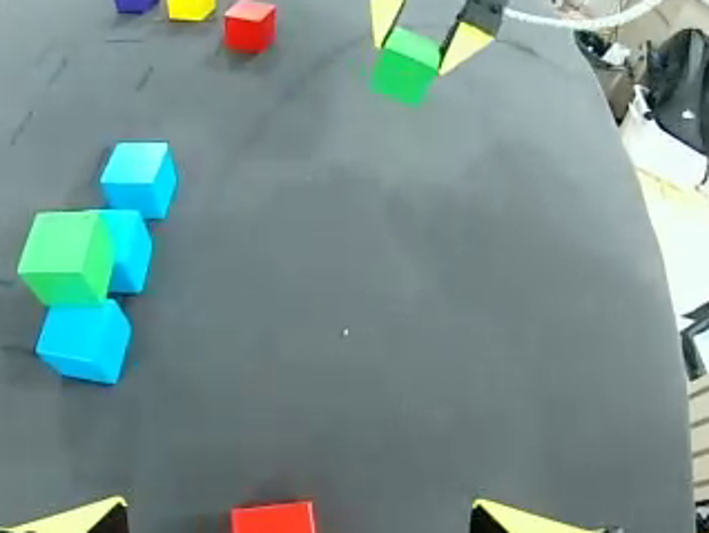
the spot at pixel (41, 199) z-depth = 9.3 inches
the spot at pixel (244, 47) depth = 12.9 inches
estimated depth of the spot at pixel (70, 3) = 14.6 inches
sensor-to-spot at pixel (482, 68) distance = 14.4 inches
